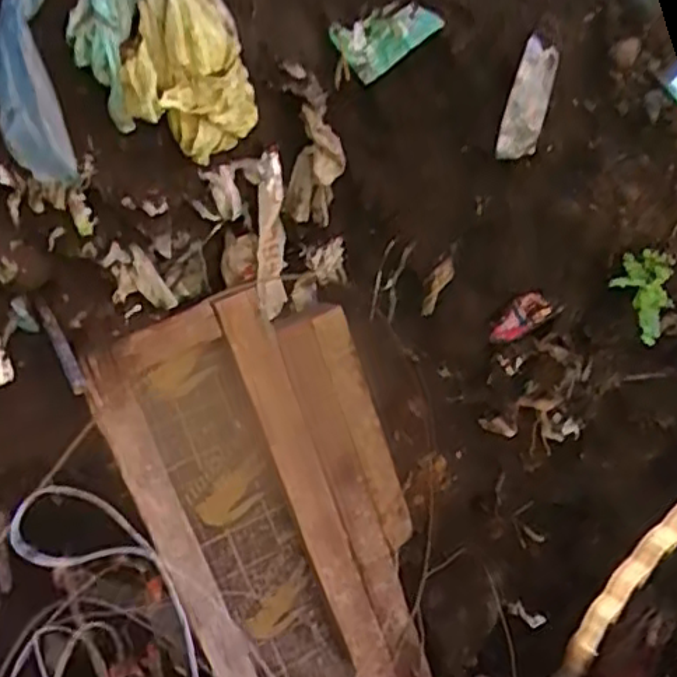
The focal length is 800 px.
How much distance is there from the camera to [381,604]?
3.245 feet

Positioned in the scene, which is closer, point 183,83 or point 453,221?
point 183,83

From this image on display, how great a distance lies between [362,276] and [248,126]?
0.247 m

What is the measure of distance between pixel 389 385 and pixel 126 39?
494 millimetres

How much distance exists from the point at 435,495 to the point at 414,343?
0.760ft

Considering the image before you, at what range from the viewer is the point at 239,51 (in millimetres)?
764

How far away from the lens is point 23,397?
0.887 meters

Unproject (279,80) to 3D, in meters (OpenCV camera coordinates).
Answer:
(-0.058, -0.254, 0.790)

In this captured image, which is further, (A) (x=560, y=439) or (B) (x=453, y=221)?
(A) (x=560, y=439)

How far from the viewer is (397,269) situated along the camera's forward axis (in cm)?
93.2

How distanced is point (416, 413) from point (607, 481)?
1.060 feet

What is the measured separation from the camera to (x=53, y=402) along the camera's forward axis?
892mm

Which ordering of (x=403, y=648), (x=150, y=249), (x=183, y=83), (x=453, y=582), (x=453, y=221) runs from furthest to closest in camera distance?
1. (x=453, y=582)
2. (x=403, y=648)
3. (x=453, y=221)
4. (x=150, y=249)
5. (x=183, y=83)

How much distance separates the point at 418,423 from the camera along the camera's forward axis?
3.372 feet

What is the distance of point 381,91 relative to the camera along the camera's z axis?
2.687 ft

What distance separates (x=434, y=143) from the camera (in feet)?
2.788

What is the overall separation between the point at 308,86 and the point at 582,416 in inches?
21.11

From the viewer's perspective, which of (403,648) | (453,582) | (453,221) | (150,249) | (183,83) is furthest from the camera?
(453,582)

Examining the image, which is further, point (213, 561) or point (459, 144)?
point (213, 561)

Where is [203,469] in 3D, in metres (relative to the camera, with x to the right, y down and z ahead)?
(-0.159, 0.154, 0.941)

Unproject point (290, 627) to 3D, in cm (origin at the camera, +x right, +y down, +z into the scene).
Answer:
(-6.0, 36.1, 99.2)

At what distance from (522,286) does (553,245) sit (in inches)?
2.78

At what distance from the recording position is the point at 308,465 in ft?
3.107
